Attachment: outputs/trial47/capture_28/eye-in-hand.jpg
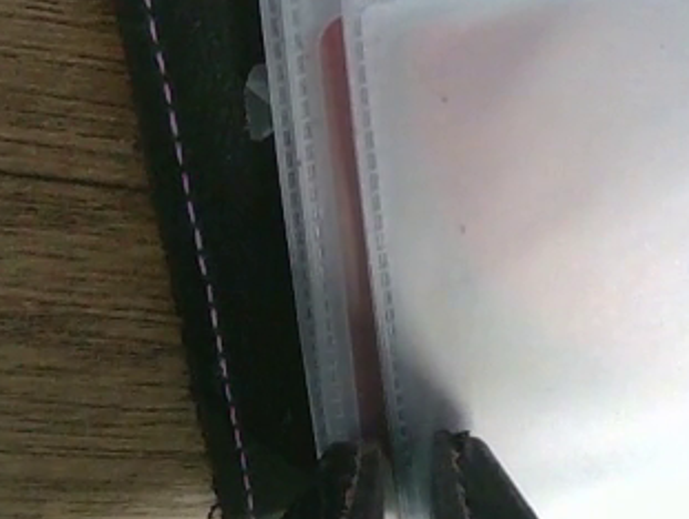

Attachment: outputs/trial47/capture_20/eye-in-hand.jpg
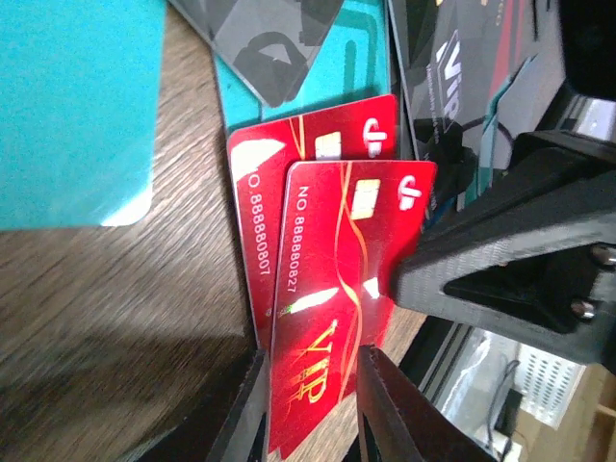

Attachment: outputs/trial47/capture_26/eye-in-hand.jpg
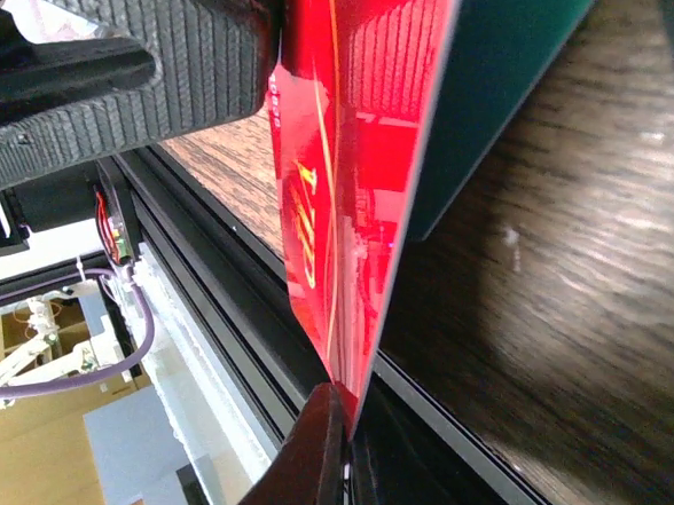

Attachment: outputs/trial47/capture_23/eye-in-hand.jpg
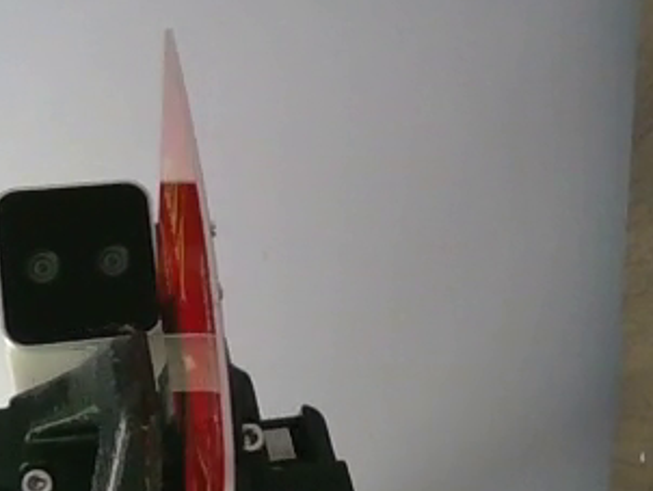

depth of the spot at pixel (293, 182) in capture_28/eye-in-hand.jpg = 8.1 cm.
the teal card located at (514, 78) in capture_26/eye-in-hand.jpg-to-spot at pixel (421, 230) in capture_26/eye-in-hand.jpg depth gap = 2.2 cm.
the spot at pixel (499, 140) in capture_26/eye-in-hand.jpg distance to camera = 5.1 cm.
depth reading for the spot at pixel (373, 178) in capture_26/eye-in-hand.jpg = 6.0 cm.
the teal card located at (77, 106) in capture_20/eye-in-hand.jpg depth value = 5.0 cm.
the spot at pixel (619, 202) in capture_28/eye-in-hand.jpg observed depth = 8.6 cm.
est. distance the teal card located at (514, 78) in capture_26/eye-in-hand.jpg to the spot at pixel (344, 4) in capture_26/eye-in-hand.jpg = 2.3 cm.
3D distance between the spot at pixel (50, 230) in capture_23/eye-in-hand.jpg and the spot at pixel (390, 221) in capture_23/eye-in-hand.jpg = 59.1 cm.
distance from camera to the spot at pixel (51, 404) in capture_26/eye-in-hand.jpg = 376.7 cm.
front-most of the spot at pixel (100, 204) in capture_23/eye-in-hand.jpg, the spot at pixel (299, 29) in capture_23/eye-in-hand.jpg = The spot at pixel (100, 204) in capture_23/eye-in-hand.jpg.
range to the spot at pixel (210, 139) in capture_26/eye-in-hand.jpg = 13.7 cm.
